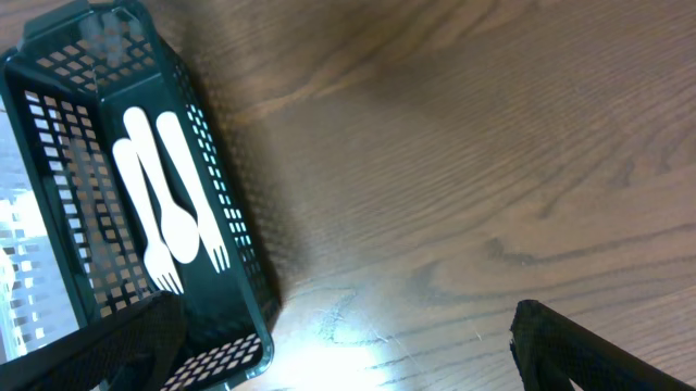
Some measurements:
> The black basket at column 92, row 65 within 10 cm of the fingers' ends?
no
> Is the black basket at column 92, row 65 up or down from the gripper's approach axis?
up
